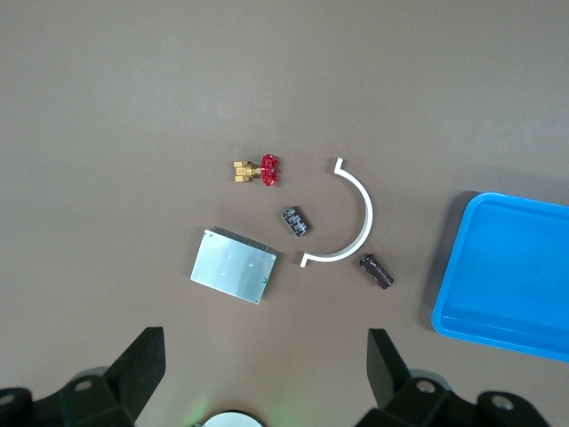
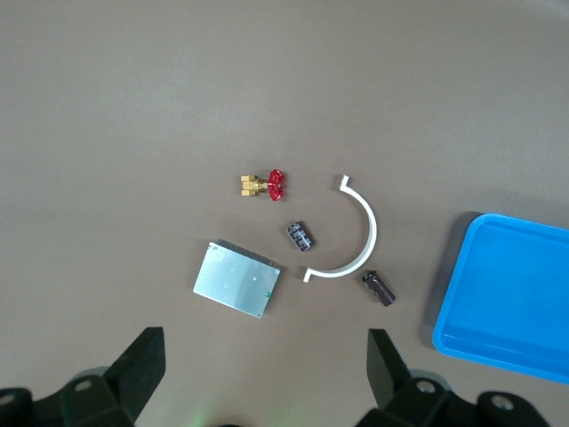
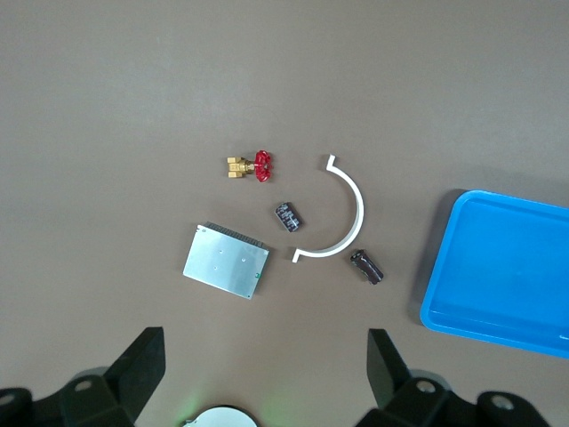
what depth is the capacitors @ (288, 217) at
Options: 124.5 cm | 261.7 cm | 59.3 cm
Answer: 59.3 cm
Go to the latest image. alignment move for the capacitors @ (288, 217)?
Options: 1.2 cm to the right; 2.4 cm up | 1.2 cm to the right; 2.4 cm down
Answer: 1.2 cm to the right; 2.4 cm up
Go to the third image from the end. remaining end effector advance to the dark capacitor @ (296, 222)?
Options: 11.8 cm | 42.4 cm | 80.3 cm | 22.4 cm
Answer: 42.4 cm
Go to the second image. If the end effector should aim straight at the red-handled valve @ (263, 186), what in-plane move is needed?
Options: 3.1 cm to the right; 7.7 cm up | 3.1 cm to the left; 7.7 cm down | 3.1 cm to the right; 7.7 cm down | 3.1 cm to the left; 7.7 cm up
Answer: 3.1 cm to the left; 7.7 cm up
